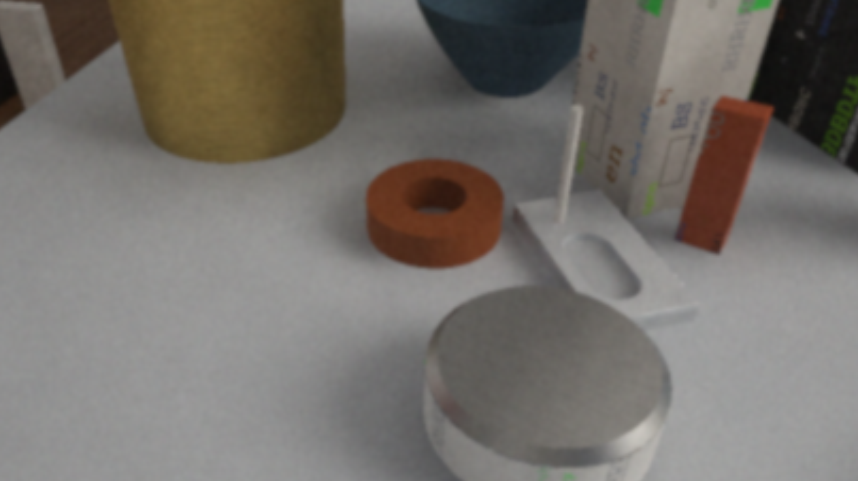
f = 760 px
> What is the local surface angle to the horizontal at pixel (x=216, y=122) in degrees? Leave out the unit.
88
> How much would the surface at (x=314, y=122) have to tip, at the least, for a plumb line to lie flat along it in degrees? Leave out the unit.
2
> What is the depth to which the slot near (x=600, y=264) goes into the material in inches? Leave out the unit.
0.2
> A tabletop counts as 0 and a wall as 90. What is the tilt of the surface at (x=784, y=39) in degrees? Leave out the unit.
90
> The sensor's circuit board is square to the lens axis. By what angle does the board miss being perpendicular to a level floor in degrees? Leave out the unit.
38
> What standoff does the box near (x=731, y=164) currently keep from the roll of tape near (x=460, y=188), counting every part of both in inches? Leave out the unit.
3.3
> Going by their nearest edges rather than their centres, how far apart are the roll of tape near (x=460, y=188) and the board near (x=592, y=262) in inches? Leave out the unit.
0.3
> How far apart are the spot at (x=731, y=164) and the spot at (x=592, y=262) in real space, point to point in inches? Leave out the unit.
2.8
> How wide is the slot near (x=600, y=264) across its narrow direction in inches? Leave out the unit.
0.9
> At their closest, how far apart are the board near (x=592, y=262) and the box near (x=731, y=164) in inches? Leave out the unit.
0.8
